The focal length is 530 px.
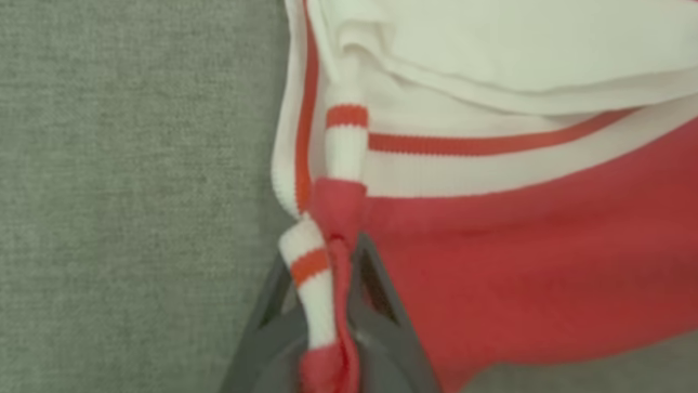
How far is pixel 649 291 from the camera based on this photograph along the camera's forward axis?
0.465 ft

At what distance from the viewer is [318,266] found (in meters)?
0.090

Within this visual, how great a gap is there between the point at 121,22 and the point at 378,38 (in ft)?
0.215

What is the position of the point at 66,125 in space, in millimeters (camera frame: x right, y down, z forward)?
(-67, -17, 120)

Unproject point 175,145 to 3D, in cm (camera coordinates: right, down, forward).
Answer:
(-4.2, -1.2, 12.4)

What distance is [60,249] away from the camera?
0.365ft

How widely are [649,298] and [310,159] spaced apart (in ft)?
0.317

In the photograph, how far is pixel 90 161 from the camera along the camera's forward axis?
11.9cm

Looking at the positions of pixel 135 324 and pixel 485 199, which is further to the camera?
pixel 485 199

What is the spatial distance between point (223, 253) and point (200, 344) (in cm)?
2.1

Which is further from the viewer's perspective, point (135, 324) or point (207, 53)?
point (207, 53)

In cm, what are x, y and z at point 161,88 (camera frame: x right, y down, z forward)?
(-4.6, -2.7, 12.9)

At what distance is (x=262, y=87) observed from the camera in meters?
0.134

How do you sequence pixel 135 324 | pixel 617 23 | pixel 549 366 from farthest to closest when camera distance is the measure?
pixel 617 23, pixel 549 366, pixel 135 324

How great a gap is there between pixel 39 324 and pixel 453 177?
0.338 ft

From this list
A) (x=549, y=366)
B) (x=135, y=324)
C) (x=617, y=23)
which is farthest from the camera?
(x=617, y=23)

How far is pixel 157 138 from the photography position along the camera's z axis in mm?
124

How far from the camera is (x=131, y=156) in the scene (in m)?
0.121

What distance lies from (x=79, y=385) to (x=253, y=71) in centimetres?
8.5

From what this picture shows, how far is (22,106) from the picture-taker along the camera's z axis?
0.120 m

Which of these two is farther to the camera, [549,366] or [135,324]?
[549,366]

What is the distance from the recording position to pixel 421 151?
0.447 feet

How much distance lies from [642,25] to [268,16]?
10.4 centimetres
